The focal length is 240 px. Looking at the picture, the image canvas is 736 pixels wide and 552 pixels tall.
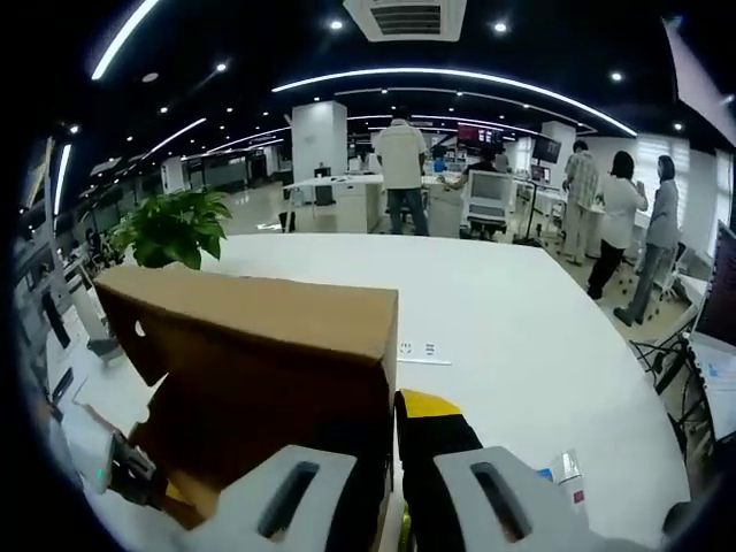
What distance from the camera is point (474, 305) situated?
1.675ft

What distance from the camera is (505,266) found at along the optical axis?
68.7cm

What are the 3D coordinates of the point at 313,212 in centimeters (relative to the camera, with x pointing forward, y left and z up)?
(421.5, 136.4, 127.5)

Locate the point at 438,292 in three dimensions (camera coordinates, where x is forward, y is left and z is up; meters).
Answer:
(0.557, -0.120, -0.027)

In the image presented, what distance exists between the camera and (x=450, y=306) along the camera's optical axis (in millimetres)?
507

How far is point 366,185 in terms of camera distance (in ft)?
9.313

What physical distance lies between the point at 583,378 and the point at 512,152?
661.8 centimetres

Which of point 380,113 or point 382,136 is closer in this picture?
point 382,136

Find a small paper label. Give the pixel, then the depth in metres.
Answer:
(423, 350), 0.396 metres

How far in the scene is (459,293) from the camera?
1.814 ft

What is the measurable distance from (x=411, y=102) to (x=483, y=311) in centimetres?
626.7

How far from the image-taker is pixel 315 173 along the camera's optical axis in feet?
15.281

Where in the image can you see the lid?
(265, 345)

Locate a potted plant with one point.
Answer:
(173, 224)

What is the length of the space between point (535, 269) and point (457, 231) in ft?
7.647

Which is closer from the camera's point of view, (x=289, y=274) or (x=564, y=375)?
(x=564, y=375)

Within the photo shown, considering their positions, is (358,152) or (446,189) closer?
(446,189)

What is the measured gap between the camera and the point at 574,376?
0.307 m

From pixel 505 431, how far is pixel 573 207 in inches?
130.52

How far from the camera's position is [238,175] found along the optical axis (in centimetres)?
525.5
